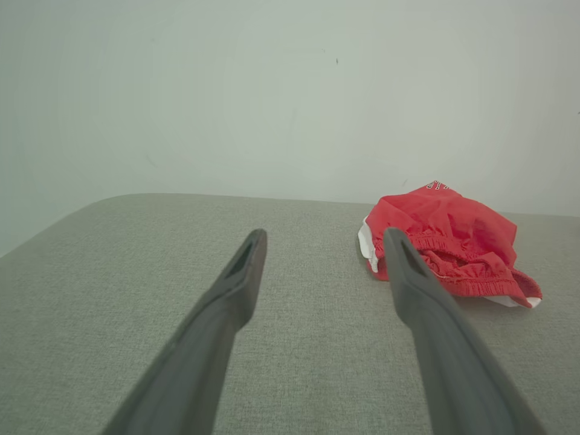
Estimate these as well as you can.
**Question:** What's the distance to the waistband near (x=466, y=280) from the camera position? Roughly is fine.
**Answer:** ~0.25 m.

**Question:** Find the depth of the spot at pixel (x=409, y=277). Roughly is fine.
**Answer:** ~0.08 m.

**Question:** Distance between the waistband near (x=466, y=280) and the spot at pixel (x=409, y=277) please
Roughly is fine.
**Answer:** ~0.22 m.

